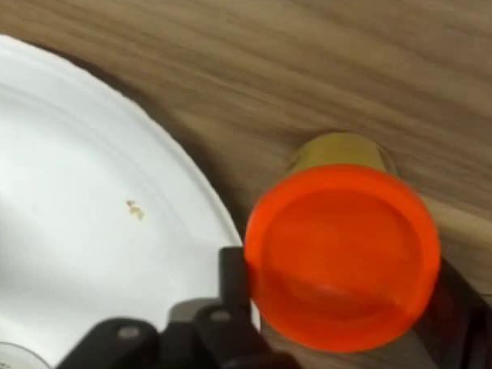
camera depth of the white plate at column 90, row 231 (mm) ... 229
width of the orange-lidded yellow tub at column 342, row 252 in scene (mm) ... 50
viewer distance to the orange-lidded yellow tub at column 342, row 252 (mm) ... 157
